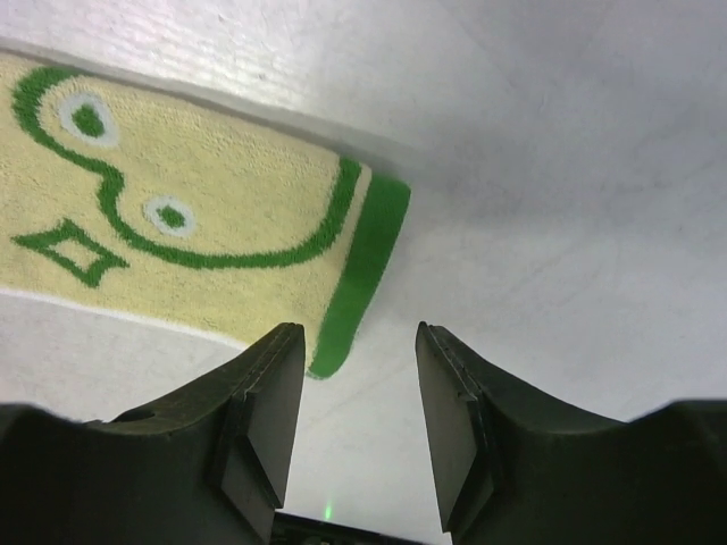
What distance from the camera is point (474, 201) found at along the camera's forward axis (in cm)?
17.8

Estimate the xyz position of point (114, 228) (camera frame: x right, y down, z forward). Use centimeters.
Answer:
(-10.7, -1.8, 19.3)

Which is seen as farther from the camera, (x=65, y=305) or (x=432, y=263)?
(x=65, y=305)

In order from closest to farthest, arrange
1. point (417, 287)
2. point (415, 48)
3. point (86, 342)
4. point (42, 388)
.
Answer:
point (415, 48)
point (417, 287)
point (86, 342)
point (42, 388)

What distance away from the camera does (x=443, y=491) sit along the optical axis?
10.9cm

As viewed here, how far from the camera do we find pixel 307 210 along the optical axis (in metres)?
0.180

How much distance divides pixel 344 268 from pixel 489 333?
0.273 feet

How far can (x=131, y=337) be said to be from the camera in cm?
24.1

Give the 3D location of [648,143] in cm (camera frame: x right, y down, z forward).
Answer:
(10.3, -4.6, 15.9)

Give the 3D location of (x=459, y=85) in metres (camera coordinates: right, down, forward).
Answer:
(0.033, -0.062, 0.150)

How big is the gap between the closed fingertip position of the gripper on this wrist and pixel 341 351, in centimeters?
8.7

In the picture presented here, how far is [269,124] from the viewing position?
161 millimetres

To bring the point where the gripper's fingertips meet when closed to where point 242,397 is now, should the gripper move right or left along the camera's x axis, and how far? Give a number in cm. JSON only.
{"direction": "left", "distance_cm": 1.9}

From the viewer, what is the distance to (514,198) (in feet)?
0.577

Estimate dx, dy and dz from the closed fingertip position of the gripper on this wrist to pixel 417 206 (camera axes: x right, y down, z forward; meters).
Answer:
(0.026, -0.045, 0.031)

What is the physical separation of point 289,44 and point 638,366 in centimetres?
22.9

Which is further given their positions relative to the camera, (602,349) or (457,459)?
(602,349)

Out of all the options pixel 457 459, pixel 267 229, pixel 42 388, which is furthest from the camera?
pixel 42 388

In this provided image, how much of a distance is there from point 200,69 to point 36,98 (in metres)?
0.062

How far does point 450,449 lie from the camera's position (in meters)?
0.099

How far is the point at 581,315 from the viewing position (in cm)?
21.3

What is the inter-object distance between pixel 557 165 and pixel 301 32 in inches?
4.03

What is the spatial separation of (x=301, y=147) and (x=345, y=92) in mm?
26

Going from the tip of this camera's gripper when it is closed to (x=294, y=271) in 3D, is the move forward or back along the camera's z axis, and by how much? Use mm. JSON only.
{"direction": "forward", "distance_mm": 52}

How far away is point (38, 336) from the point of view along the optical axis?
0.805 ft

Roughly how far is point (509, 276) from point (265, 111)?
0.408 ft
